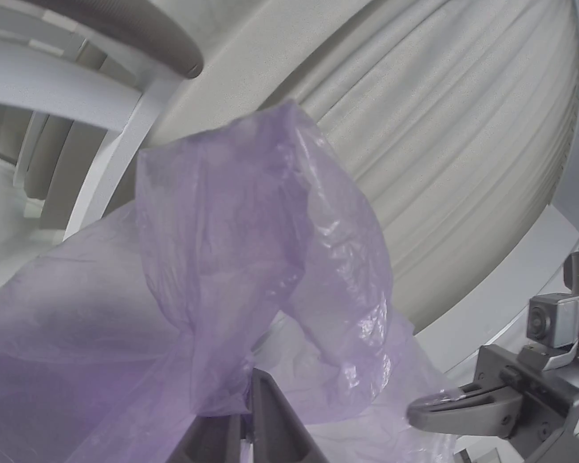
<question>From the viewpoint of this shot, is the spot at pixel (398, 123) under 20 centimetres away? Write 1 for yes and 0 for no.</question>
<answer>0</answer>
<question>The spot at pixel (83, 115) — depth?</question>
<answer>It's 11.8 centimetres away.</answer>
<question>From where this photo was taken, how far away is the spot at pixel (357, 96)?</question>
<answer>It's roughly 41.8 centimetres from the lens.</answer>
<question>Under 70 centimetres from the camera, the spot at pixel (359, 96)? Write 1 for yes and 0 for no.</question>
<answer>1</answer>
<question>What distance separates the spot at pixel (443, 359) from the camera?</question>
<answer>Its depth is about 221.1 centimetres.</answer>
<question>Estimate how far from the lens the spot at pixel (133, 127) is.</question>
<answer>Approximately 16.2 centimetres.</answer>
<question>Find the distance between the spot at pixel (343, 66) and the camera.</question>
<answer>Estimated at 36.6 centimetres.</answer>
<question>Tell me how far it is between the spot at pixel (398, 123) and the spot at pixel (343, 66).</question>
<answer>About 14.8 centimetres apart.</answer>
